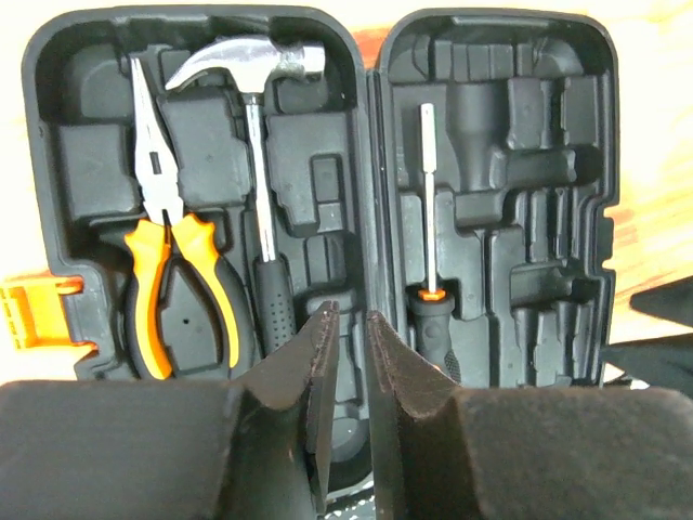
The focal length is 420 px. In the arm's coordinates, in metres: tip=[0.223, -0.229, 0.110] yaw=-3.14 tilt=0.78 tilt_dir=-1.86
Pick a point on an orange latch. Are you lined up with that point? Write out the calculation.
Orange latch: at (33, 313)
Going straight down, the gripper lands at: (308, 273)
Gap right in the picture ≈ -0.136 m
Gap up in the picture ≈ -0.017 m
Picture right, in the arm's axes = (cos(yaw), sin(yaw)) = (cos(-3.14), sin(-3.14)) = (-1.000, -0.002)
Picture up, in the arm's axes = (-sin(yaw), cos(yaw)) = (0.002, -1.000)
Move = gap right * picture right + gap up * picture up = -0.136 * (-1.000, -0.002) + (-0.017) * (0.002, -1.000) = (0.136, 0.017) m
Target = tip + move = (0.223, -0.229) + (0.136, 0.017) = (0.359, -0.212) m
Distance to move = sqrt(0.136^2 + 0.017^2) = 0.137 m
Lined up (within 0.02 m)? 0.137 >= 0.02, so no
